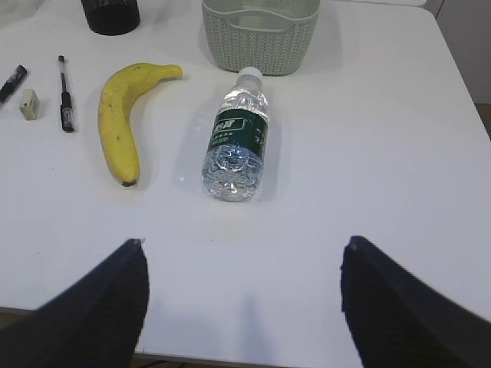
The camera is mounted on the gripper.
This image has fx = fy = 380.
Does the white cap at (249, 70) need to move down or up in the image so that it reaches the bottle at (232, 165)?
Down.
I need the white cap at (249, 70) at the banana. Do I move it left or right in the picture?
Left.
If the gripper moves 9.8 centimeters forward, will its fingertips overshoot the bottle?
No.
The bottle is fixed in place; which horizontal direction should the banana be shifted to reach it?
Right.
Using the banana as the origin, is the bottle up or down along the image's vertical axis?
Down.
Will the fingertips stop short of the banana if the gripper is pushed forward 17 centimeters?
Yes.
